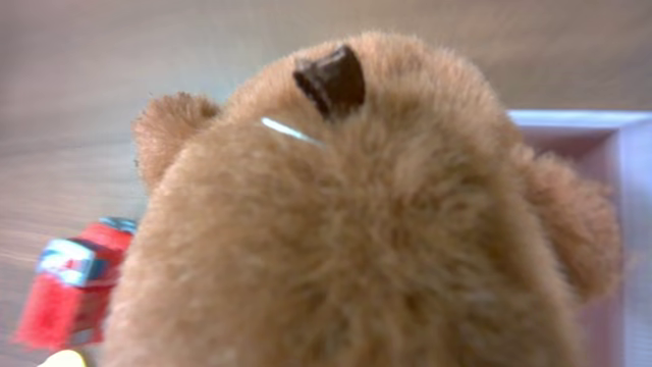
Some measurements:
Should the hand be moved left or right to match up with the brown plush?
Right
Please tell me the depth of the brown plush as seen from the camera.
~5.6 cm
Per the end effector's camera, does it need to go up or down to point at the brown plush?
Up
